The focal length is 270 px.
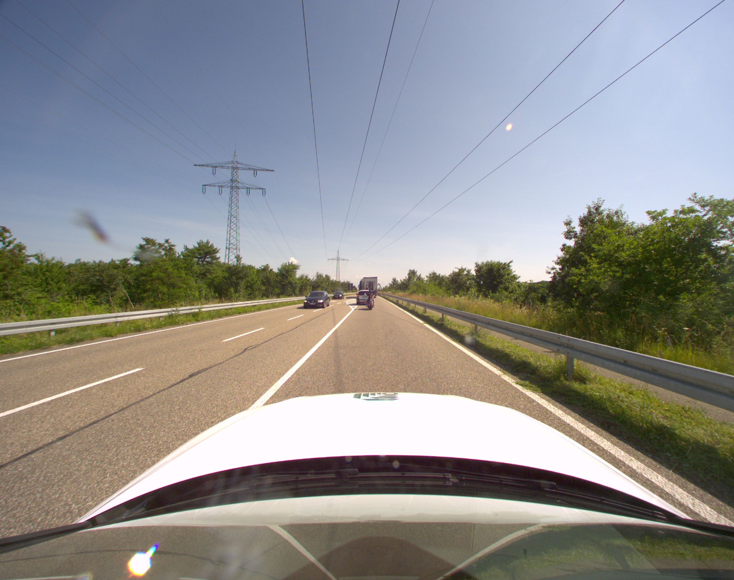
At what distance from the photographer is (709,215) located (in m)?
7.47

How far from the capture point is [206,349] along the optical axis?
280 inches

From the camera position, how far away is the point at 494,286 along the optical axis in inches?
1313

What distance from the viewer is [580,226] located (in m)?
19.6

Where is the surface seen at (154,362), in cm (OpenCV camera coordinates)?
(-470, 158, 594)

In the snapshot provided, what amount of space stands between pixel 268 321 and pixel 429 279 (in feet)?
172

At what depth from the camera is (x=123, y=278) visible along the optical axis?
61.5ft

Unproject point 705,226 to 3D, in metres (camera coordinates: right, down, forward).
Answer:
(9.17, -1.66, 7.55)

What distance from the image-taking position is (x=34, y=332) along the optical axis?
7.87 m

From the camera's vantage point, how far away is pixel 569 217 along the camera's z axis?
1946 cm

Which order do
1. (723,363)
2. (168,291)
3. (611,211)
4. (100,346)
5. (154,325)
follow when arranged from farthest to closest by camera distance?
1. (168,291)
2. (611,211)
3. (154,325)
4. (100,346)
5. (723,363)

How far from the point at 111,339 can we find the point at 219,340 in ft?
12.2

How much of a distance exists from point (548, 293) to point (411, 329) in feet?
40.2

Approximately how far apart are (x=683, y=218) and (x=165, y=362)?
13.4 m

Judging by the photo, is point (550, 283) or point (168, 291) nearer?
point (550, 283)

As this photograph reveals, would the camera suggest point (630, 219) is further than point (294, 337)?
Yes

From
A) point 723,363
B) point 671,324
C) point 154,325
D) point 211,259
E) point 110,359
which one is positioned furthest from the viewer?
point 211,259

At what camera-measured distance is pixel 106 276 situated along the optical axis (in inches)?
685

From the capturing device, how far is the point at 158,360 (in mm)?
6093

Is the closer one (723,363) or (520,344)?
(723,363)

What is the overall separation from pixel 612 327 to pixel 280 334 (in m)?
9.99

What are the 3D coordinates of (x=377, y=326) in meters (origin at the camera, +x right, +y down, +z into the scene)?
(0.24, 1.56, 11.44)

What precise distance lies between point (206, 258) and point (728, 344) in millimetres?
65437
